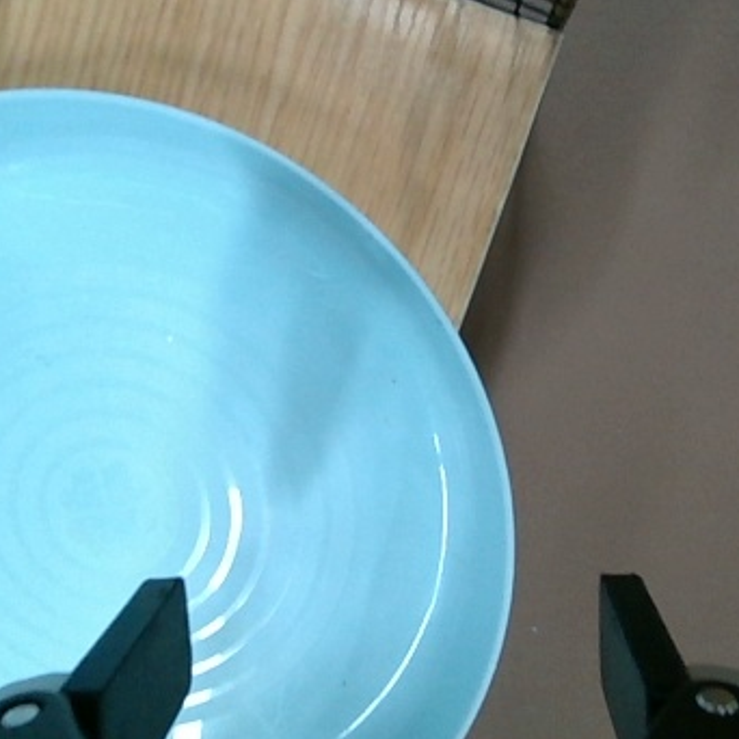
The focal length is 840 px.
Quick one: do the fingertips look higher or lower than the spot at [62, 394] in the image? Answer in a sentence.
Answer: In the image, the fingertips appear lower than the spot at [62, 394].
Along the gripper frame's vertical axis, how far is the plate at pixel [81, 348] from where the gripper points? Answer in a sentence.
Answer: The tool-frame vertical offset from the gripper line to the plate comes out to 4.7 centimetres up.
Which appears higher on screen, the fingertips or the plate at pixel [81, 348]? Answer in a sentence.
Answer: The plate at pixel [81, 348] is higher in the camera image.
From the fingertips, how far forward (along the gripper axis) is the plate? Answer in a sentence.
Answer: Moving straight along its axis, the tool tip reaches the level of the plate after 1.7 centimetres.
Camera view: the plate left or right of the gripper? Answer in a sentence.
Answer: Compared with the jaws, the plate is off to the left.
